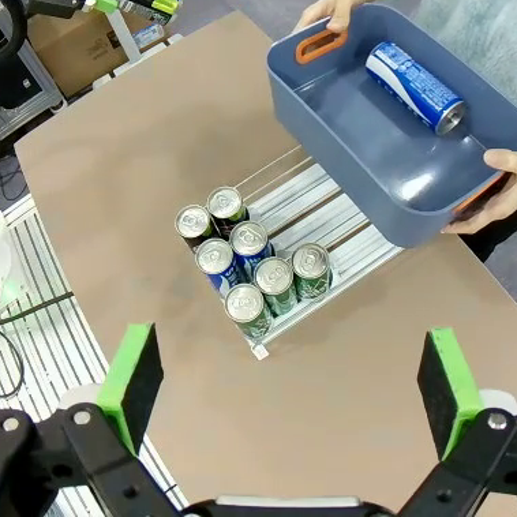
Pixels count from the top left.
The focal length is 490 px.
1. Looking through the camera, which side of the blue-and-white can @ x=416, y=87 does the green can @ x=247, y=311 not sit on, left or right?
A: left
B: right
B
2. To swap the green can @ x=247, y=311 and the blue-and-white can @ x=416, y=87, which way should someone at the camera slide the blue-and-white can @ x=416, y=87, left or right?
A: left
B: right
A
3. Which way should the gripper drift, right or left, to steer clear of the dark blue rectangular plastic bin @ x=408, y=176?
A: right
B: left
B
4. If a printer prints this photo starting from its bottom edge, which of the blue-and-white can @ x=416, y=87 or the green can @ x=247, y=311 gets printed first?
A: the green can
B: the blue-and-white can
A
